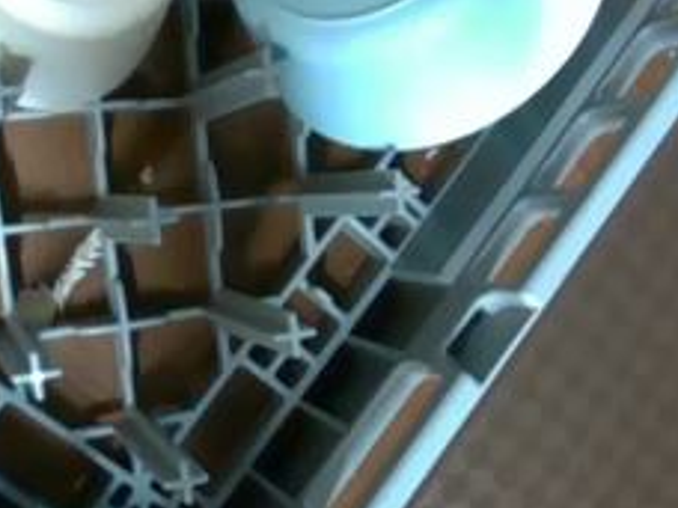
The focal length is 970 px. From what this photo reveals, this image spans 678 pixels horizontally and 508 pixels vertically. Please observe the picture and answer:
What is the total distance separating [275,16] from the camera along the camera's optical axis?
0.284m

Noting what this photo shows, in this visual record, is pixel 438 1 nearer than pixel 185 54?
Yes

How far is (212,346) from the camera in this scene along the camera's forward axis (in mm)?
358

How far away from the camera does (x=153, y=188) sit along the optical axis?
1.155 ft

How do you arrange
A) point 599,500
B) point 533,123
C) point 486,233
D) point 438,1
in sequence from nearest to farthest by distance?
1. point 438,1
2. point 486,233
3. point 533,123
4. point 599,500

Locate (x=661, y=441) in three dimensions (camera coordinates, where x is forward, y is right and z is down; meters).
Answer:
(0.453, 0.148, 0.087)

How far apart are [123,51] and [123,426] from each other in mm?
134

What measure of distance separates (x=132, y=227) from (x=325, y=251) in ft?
0.260

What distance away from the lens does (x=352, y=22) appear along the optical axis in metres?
0.270

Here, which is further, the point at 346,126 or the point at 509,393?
the point at 509,393

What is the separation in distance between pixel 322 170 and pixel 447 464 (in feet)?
0.446

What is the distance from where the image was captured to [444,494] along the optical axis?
40.8 centimetres

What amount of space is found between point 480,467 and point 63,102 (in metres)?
0.231

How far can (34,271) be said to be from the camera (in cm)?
33.7

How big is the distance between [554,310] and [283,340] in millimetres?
151

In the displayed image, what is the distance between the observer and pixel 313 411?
0.358 meters

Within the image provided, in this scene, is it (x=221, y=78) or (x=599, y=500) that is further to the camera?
(x=599, y=500)

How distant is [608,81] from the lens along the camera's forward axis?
38.0cm

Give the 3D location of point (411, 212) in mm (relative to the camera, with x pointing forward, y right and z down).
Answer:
(381, 27, -15)

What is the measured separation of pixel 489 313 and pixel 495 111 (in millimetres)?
66

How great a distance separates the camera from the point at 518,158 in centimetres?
37.9

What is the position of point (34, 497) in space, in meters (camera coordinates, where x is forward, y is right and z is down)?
(0.331, -0.109, 0.087)

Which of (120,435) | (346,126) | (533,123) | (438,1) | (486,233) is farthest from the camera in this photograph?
(533,123)
